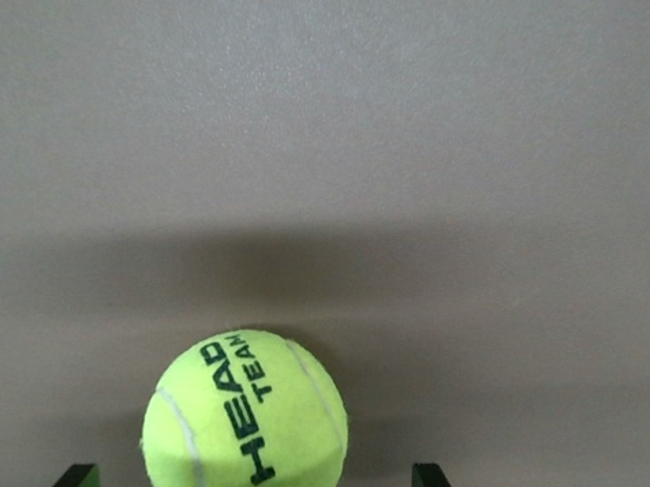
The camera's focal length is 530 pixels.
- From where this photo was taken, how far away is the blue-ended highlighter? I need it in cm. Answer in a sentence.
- I don't see the blue-ended highlighter anywhere in the frame.
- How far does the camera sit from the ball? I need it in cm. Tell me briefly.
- Approximately 14.1cm.
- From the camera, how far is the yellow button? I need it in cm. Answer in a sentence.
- I don't see a yellow button.
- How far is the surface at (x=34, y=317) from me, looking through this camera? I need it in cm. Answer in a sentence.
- It's 18.8cm away.
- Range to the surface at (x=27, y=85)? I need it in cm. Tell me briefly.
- Roughly 17.7cm from the viewpoint.
